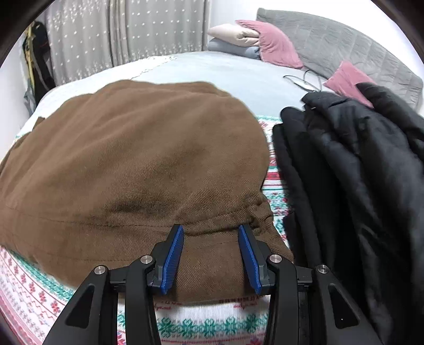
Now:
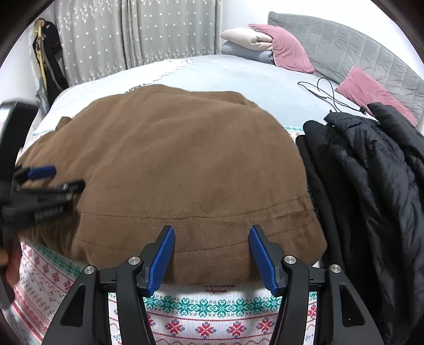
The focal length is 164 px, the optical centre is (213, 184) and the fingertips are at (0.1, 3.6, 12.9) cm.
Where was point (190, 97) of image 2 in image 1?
[155, 89]
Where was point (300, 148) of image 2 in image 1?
[275, 139]
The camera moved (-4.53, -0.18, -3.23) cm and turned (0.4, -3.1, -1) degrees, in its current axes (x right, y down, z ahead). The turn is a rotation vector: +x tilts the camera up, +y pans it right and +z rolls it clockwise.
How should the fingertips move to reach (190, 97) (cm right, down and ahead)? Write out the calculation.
In image 1: (155, 89)
Lens distortion: too large to triangulate
Depth ≈ 27.5 cm
Right of the camera ≈ -4.2 cm
Down from the camera ≈ -16.4 cm
Offset = (right, down, depth) − fingertips = (-4.2, -16.4, 27.5) − (0.1, 3.6, 12.9) = (-4.3, -20.0, 14.6) cm
Between the fingers? no
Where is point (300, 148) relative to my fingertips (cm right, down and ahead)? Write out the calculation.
In image 1: (275, 139)
Lens distortion: too large to triangulate
Depth ≈ 25.8 cm
Right of the camera ≈ 15.5 cm
Down from the camera ≈ -6.4 cm
Offset = (right, down, depth) − fingertips = (15.5, -6.4, 25.8) − (0.1, 3.6, 12.9) = (15.4, -10.0, 12.9) cm
Between the fingers? no
